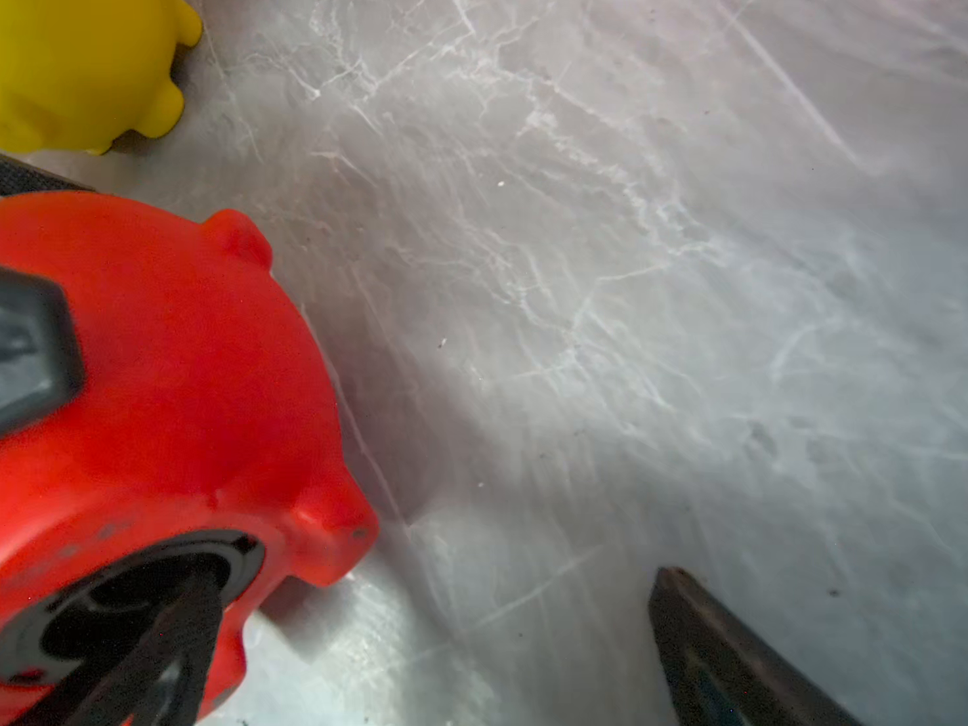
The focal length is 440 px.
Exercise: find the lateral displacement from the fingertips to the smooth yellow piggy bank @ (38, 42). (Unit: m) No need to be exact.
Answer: 0.15 m to the left
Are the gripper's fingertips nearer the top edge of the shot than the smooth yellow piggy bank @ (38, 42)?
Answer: no
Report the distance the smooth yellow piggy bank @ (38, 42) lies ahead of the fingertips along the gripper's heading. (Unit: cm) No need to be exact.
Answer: 13 cm
